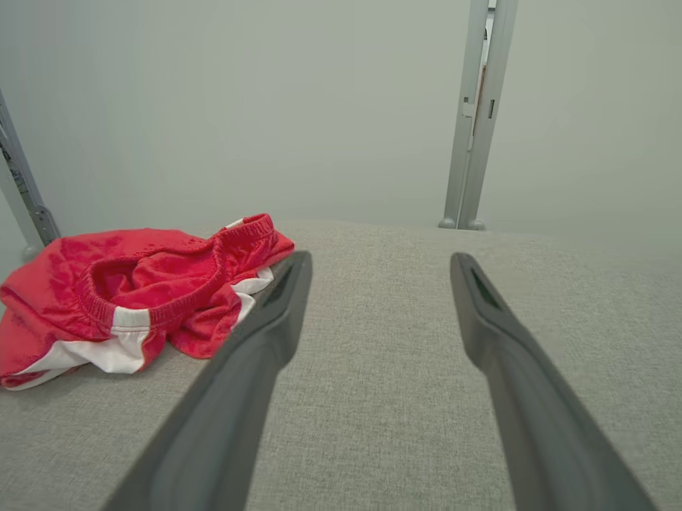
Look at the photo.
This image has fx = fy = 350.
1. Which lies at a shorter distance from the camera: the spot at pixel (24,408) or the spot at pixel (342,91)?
The spot at pixel (24,408).
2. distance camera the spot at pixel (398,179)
0.769m.
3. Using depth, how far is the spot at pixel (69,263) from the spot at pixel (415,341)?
0.290m.
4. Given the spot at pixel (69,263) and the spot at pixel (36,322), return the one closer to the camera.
The spot at pixel (36,322).
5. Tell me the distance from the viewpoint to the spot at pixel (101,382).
0.263m.
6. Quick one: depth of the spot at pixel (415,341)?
0.276m.
